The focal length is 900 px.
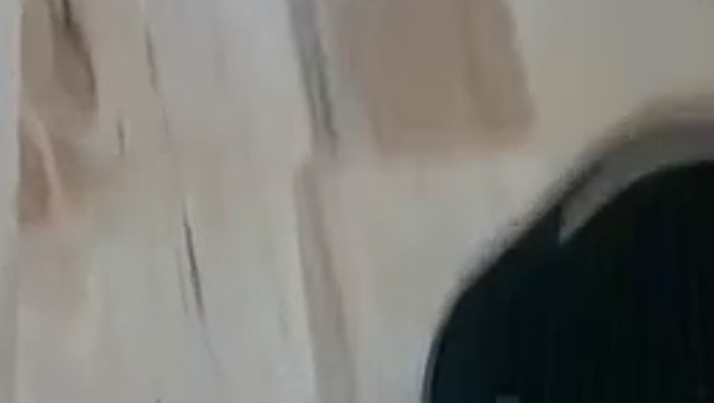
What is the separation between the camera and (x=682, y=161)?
0.484 feet

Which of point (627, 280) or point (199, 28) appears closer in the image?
point (627, 280)

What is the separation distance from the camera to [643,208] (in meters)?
0.142

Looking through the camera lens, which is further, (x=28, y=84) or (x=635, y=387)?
(x=28, y=84)

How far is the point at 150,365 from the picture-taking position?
0.137 metres

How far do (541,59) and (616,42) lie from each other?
15mm

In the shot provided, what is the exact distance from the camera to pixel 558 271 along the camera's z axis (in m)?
0.138

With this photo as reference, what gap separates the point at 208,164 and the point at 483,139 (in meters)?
0.046

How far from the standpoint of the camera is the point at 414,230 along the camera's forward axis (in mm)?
146

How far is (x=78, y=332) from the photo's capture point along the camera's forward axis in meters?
0.140

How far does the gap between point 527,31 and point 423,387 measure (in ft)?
0.230

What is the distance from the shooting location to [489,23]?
166 mm

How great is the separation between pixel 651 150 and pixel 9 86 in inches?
4.27

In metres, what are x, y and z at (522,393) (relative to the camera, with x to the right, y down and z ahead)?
(0.025, 0.029, 0.130)

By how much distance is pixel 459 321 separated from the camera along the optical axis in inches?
5.39

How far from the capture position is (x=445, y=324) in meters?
0.138

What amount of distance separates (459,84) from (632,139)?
0.105 ft

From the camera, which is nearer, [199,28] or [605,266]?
[605,266]

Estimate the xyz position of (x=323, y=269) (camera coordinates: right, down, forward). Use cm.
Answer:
(-0.5, 1.1, 14.4)

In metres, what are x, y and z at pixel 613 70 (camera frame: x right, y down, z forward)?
(0.047, -0.024, 0.160)

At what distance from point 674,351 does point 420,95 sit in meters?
0.062
